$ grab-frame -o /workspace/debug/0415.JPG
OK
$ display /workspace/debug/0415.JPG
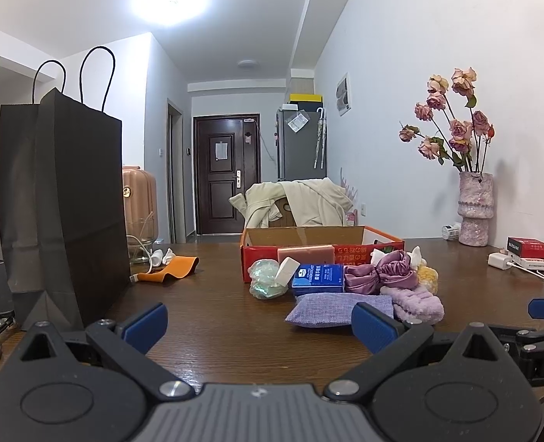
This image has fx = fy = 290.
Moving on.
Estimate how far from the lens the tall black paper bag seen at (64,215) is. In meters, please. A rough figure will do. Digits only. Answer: 0.3
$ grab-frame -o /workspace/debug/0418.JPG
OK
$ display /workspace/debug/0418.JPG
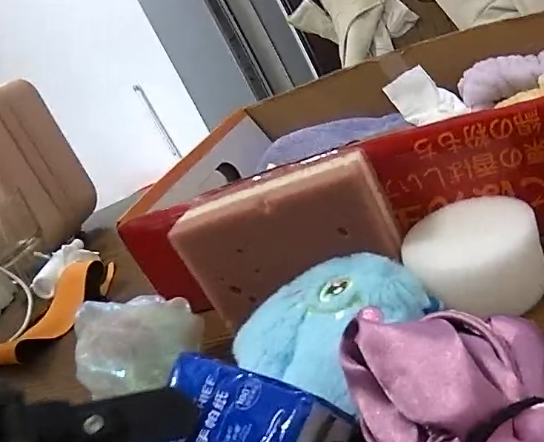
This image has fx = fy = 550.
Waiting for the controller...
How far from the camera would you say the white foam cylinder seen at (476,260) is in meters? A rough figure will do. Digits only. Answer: 0.2
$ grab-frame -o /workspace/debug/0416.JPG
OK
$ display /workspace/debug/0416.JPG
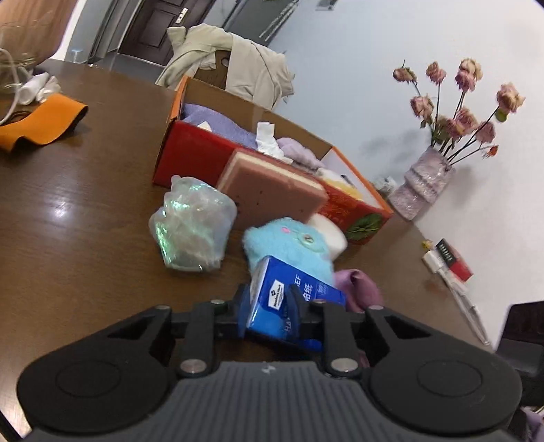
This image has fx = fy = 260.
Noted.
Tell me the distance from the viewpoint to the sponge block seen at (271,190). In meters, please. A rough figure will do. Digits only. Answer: 0.2
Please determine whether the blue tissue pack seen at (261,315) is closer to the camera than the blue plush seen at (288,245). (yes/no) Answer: Yes.
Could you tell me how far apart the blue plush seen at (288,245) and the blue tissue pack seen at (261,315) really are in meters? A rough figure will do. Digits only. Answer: 0.1
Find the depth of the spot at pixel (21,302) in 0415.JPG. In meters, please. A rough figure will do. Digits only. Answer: 0.3
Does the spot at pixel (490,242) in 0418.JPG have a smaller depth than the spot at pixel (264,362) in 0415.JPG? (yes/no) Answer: Yes.
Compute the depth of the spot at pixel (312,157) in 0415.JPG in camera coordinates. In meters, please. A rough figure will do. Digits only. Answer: 3.3
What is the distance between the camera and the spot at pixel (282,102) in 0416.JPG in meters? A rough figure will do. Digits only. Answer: 1.8
